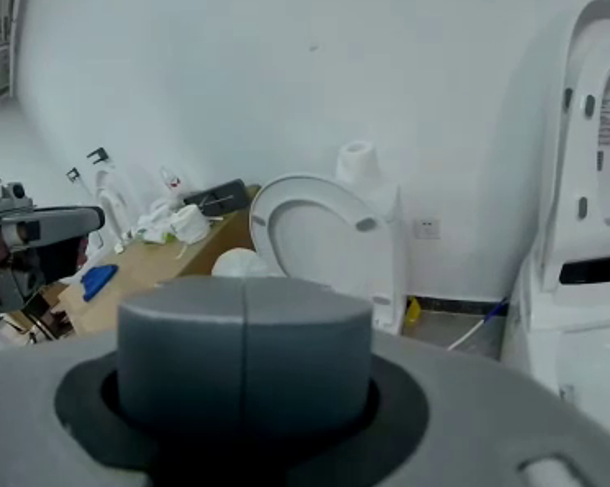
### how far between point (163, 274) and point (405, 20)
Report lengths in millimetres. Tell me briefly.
Taking depth into account, point (163, 274) and point (405, 20) are 966 millimetres apart.

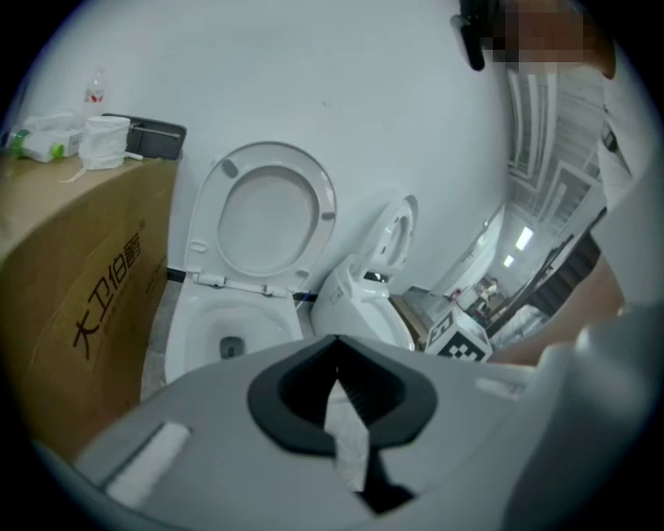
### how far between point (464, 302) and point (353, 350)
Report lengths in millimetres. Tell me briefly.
Taking depth into account, point (464, 302) and point (353, 350) are 6142 millimetres apart.

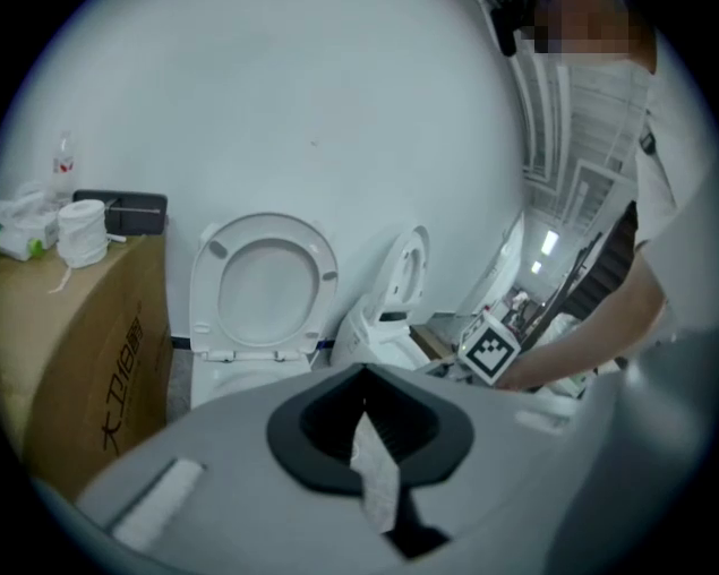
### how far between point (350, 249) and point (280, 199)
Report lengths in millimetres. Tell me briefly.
Taking depth into account, point (350, 249) and point (280, 199) are 400 millimetres apart.

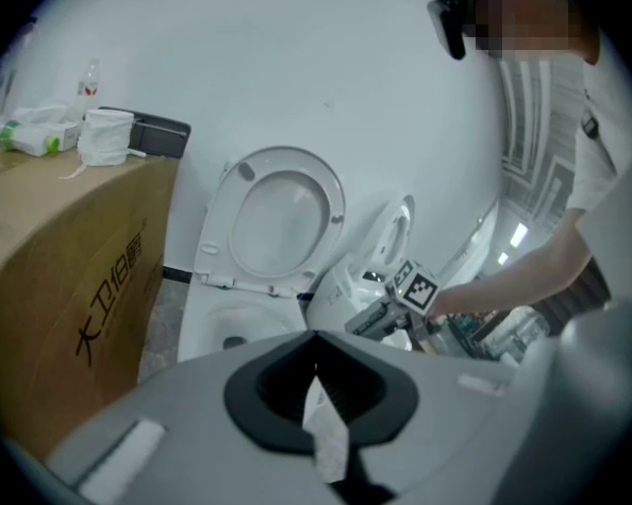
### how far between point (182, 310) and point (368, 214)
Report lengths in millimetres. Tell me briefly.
Taking depth into account, point (182, 310) and point (368, 214) are 1140 millimetres apart.

